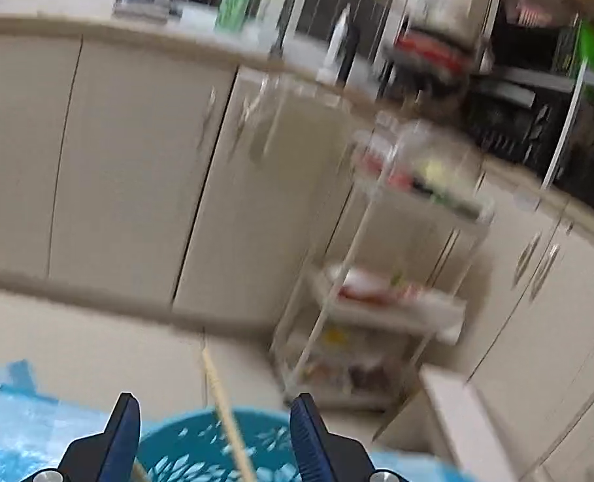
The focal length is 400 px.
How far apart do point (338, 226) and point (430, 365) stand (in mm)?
502

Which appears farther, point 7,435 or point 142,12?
point 142,12

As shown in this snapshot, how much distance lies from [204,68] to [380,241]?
66.7cm

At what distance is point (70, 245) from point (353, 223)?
77.3cm

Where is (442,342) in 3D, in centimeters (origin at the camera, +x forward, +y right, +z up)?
(111.9, 44.4, -28.2)

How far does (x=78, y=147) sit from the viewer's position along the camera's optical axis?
868 millimetres

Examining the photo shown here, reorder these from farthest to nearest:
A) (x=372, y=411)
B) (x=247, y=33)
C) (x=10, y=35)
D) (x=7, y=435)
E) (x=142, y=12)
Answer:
1. (x=247, y=33)
2. (x=142, y=12)
3. (x=372, y=411)
4. (x=10, y=35)
5. (x=7, y=435)

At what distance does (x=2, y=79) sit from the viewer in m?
0.740

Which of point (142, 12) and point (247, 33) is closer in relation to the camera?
point (142, 12)

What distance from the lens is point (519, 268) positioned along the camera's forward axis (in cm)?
92.6

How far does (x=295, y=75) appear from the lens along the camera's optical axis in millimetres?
908

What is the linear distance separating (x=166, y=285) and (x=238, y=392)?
35.8cm

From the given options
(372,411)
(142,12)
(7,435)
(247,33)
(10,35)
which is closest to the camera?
(7,435)

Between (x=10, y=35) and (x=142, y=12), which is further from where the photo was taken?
(x=142, y=12)

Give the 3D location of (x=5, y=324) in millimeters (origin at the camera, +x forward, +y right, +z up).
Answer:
(851, -771, -206)

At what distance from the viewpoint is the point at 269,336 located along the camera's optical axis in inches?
47.93

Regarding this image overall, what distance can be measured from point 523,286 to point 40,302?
52.13 inches

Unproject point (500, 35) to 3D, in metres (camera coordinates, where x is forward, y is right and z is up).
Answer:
(1.234, 0.798, 0.785)

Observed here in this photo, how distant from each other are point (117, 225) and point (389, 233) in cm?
75.6

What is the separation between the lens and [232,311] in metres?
1.151

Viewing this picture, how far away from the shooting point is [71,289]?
3.335 feet

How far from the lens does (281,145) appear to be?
87.6 cm

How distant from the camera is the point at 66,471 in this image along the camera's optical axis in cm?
6.5
